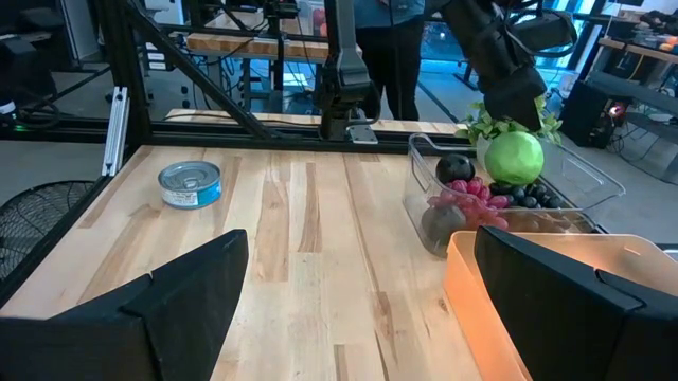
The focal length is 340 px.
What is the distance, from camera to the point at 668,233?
204.6 centimetres

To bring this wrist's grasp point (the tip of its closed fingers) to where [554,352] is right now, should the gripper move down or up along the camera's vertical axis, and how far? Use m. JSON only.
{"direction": "down", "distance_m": 0.018}

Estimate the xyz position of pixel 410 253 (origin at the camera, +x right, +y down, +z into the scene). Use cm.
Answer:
(9.6, 8.6, 45.2)

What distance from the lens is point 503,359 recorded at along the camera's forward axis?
0.910ft

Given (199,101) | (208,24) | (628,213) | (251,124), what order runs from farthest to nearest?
(199,101)
(628,213)
(208,24)
(251,124)

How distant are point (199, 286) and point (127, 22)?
602 millimetres

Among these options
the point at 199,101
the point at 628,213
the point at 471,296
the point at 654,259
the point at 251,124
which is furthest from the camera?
the point at 199,101

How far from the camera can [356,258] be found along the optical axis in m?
0.435

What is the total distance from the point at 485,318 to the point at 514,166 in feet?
0.860

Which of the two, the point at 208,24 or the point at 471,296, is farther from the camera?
the point at 208,24

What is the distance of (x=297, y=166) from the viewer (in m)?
0.621

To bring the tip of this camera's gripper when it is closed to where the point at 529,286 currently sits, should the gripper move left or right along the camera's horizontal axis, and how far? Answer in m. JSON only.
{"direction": "right", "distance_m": 0.036}

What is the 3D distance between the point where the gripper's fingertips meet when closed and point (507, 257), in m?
0.039

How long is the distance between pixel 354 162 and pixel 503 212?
301 mm

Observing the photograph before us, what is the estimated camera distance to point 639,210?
2245mm

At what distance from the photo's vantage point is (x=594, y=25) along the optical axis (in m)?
3.543

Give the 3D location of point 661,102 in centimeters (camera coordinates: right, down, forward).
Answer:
(259.6, -68.6, 273.1)

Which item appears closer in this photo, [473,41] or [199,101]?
[473,41]

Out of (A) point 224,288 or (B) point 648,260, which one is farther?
(B) point 648,260

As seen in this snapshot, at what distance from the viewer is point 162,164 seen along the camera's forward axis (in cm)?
58.2

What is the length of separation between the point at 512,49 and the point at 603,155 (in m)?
3.368

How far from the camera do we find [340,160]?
65.7cm

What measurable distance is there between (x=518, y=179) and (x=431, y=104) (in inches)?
134.29

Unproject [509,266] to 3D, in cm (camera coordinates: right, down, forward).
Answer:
(4.5, 2.1, 9.0)

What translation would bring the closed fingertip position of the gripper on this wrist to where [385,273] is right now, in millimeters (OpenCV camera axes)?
(47, 85, 309)

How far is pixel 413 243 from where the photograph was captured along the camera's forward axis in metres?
0.470

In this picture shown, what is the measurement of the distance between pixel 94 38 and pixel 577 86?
4928 mm
